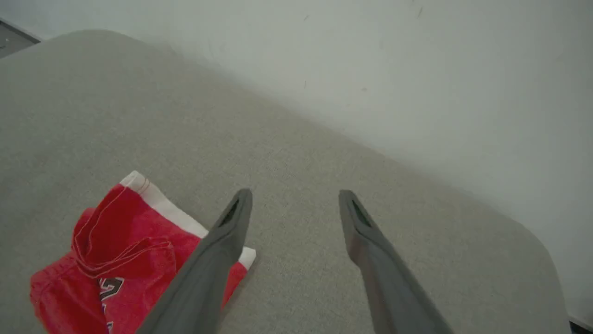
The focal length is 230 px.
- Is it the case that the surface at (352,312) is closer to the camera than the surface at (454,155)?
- yes
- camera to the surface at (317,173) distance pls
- 34.2 cm
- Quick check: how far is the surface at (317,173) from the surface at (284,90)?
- 29.2 cm
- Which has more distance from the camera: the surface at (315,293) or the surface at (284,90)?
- the surface at (284,90)
